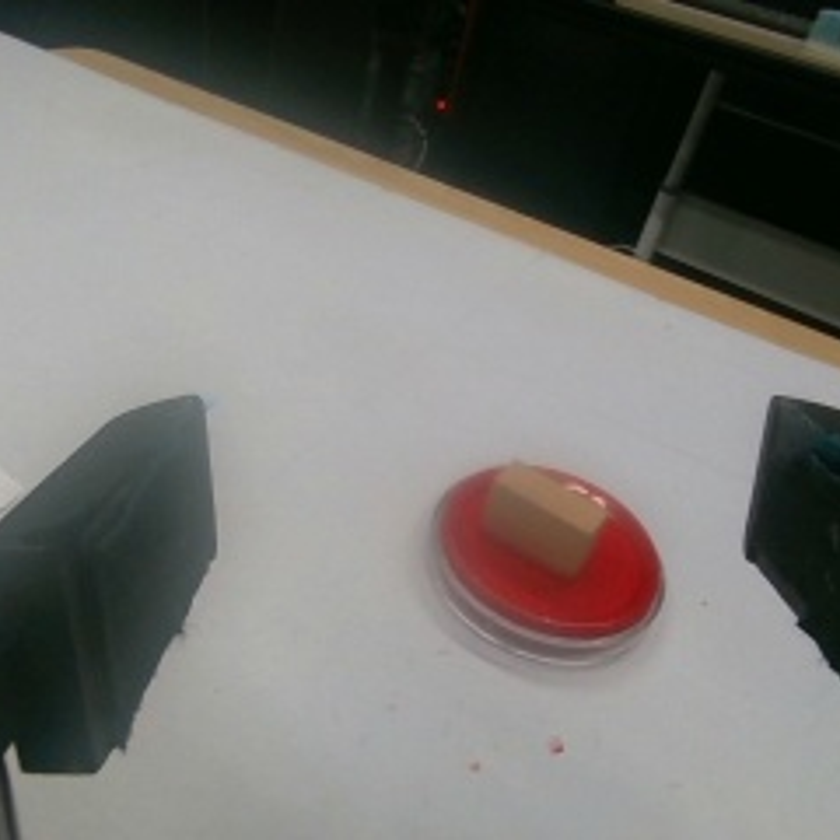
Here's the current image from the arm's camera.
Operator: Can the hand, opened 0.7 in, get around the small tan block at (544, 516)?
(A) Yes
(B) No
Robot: B
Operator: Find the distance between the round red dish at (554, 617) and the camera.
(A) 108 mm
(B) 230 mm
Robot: B
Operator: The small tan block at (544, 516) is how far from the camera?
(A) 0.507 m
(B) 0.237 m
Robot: B
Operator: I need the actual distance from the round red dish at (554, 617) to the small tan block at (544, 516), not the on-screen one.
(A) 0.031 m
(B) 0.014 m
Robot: A
